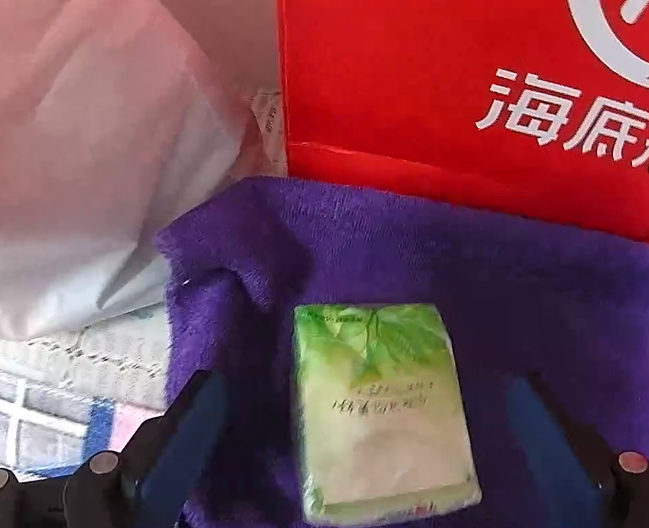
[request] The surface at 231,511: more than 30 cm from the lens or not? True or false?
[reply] False
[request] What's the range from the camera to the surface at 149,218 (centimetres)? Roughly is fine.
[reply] Roughly 14 cm from the viewpoint.
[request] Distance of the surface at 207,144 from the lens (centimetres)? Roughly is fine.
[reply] The surface at 207,144 sits about 15 cm away.
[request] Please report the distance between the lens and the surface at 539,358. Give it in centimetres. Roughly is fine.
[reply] Roughly 16 cm.
